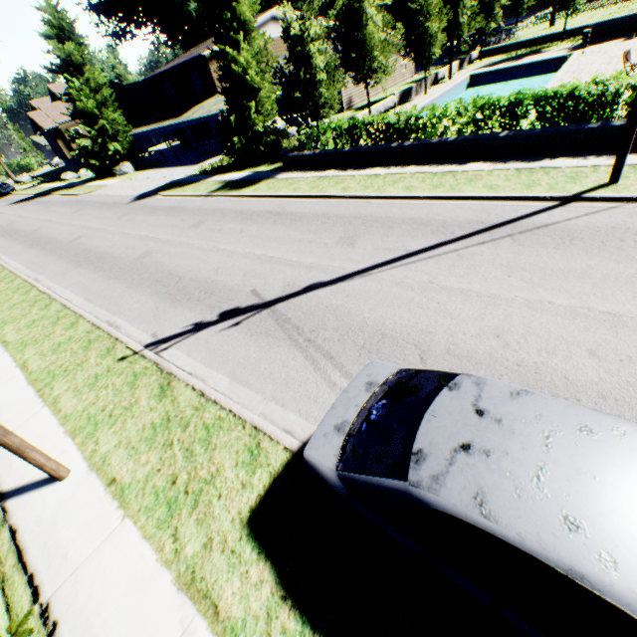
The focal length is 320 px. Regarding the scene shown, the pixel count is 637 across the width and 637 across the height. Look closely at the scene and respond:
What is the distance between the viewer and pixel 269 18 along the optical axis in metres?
32.0

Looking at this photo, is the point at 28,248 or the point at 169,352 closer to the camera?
the point at 169,352

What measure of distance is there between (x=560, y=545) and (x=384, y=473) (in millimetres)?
1199

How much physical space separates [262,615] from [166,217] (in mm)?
17047

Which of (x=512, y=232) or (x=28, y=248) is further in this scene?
(x=28, y=248)

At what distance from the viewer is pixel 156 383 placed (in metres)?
6.45

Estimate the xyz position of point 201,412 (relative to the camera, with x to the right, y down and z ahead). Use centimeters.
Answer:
(-205, 165, 558)

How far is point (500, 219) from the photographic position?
8328 mm

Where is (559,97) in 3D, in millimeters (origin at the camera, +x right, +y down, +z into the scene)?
(7637, -7007, 10078)

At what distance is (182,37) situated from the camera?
51.5 m

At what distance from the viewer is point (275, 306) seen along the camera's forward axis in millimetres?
7762

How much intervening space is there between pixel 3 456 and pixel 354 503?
6963 millimetres

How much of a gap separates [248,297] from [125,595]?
19.8ft

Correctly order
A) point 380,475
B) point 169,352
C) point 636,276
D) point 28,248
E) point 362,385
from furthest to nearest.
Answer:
point 28,248
point 169,352
point 636,276
point 362,385
point 380,475

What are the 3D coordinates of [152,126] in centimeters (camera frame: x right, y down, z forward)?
(-1639, -1895, 3150)

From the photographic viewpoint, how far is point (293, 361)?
615 centimetres

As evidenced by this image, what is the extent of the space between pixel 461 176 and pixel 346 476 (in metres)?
11.1

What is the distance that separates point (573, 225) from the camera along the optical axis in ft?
24.1

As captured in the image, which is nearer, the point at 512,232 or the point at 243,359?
the point at 243,359

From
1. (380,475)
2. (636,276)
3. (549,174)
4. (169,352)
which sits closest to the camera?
(380,475)

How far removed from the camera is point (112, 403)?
6.31 metres

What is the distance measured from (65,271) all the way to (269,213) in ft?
30.1

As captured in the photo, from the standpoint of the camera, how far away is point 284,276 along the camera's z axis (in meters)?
8.76
